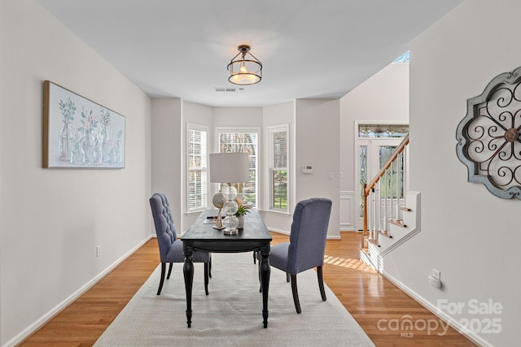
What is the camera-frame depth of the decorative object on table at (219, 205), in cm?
255.9
